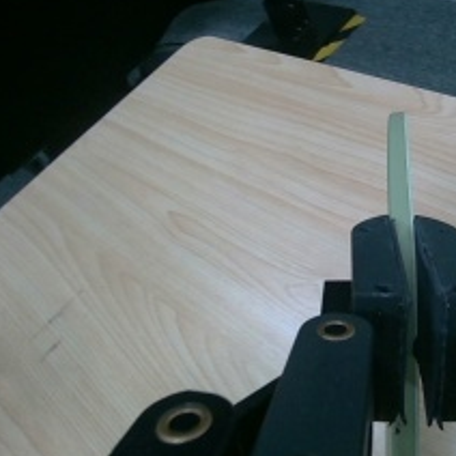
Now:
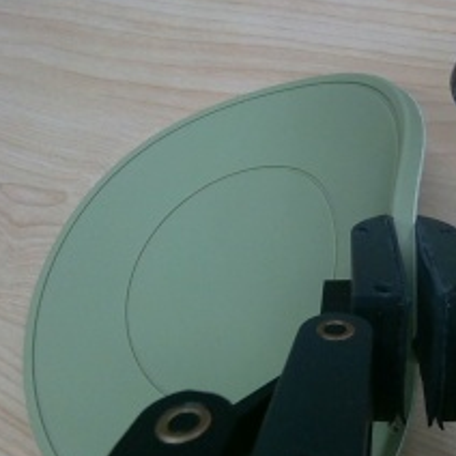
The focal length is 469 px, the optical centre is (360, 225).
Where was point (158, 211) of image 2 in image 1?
out of view
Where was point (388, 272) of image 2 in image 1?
on the gripper
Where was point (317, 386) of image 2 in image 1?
on the gripper
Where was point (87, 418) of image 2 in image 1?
out of view
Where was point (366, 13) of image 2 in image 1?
out of view
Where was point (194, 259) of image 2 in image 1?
out of view
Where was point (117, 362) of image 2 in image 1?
out of view
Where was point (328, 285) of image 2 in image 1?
on the gripper
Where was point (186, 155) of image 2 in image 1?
out of view
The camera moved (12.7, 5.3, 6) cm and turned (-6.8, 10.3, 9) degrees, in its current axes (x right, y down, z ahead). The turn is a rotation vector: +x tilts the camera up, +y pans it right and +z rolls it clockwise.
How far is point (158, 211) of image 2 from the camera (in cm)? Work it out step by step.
In image 1: out of view, so can't triangulate
Depth by eye ≈ 17.9 cm
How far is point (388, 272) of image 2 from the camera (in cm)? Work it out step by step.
In image 1: it moves with the camera, so can't triangulate
Depth by eye ≈ 8.5 cm
